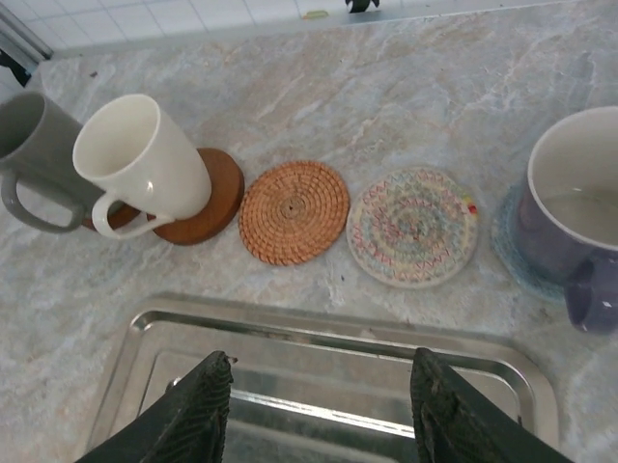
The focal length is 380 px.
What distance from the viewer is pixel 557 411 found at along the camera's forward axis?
0.235m

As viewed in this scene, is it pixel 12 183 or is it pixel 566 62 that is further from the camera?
pixel 566 62

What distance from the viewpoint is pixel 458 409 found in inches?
2.61

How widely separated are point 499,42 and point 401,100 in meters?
0.110

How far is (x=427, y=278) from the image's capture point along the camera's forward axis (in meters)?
0.286

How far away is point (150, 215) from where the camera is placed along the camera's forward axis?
38.2 centimetres

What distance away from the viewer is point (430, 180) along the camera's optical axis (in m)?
0.317

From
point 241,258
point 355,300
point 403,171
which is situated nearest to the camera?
point 355,300

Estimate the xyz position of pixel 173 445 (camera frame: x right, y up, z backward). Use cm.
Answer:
(-2.3, -3.6, -6.3)

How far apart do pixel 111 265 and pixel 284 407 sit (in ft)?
0.783

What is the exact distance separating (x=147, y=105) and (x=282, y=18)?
28.6 centimetres

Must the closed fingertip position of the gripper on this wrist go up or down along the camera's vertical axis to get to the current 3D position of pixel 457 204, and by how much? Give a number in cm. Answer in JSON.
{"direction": "up", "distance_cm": 5.6}

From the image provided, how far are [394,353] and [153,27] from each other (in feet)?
1.892

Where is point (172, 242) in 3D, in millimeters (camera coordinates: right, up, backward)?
(-139, -10, -373)

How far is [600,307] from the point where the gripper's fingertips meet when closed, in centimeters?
17.2

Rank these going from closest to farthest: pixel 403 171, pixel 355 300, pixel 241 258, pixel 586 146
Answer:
pixel 586 146
pixel 355 300
pixel 403 171
pixel 241 258

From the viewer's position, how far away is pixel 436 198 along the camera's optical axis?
1.020 feet

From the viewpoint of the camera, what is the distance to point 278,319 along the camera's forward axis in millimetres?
307

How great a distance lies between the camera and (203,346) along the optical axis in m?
0.324

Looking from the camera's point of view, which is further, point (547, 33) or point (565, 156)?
point (547, 33)

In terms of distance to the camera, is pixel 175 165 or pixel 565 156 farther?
pixel 175 165

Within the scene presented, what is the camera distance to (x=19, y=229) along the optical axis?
46.1 centimetres

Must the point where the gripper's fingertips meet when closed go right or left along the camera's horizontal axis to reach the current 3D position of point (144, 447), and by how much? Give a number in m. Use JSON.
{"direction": "left", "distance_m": 0.027}

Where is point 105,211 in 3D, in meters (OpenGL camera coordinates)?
(-0.157, 0.015, -0.284)

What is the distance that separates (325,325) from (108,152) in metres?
0.239

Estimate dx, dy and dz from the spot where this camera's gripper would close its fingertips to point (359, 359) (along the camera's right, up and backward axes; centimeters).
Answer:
(3.3, -6.1, -18.8)

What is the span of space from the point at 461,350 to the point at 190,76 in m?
0.444
